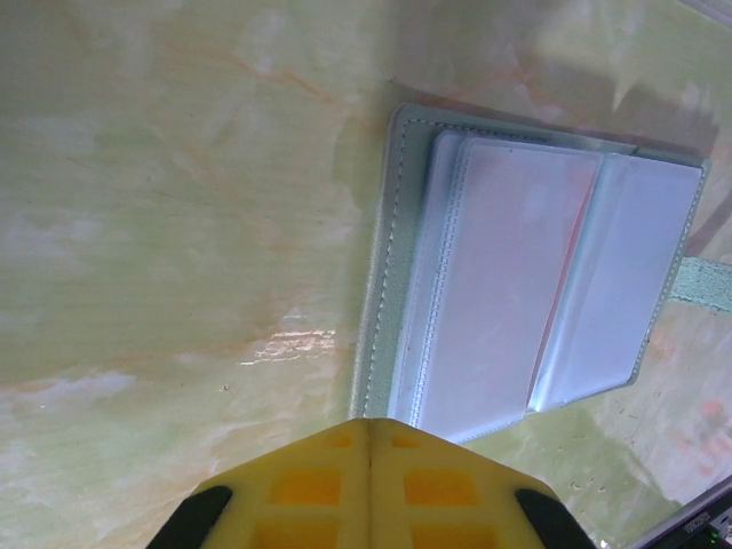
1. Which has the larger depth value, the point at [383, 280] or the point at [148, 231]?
The point at [383, 280] is more distant.
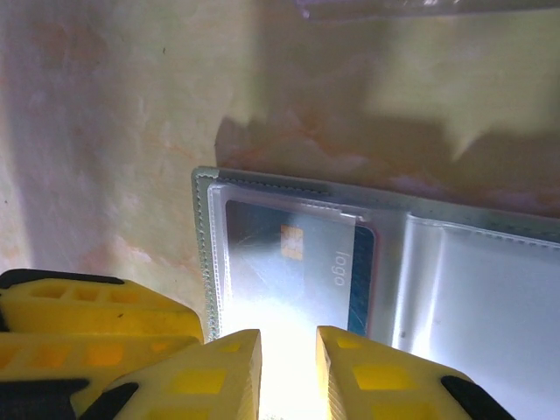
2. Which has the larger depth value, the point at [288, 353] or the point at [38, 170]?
The point at [38, 170] is more distant.
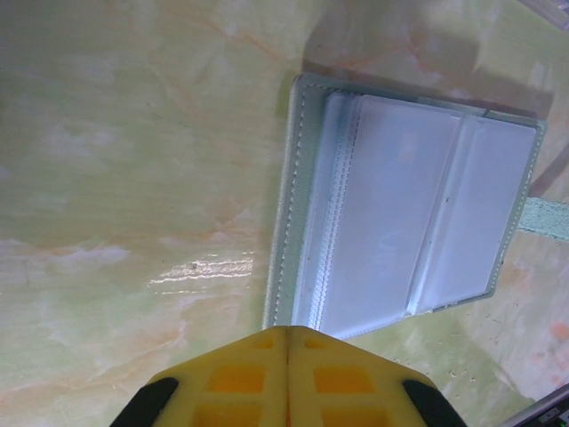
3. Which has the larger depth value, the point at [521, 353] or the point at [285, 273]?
The point at [521, 353] is more distant.
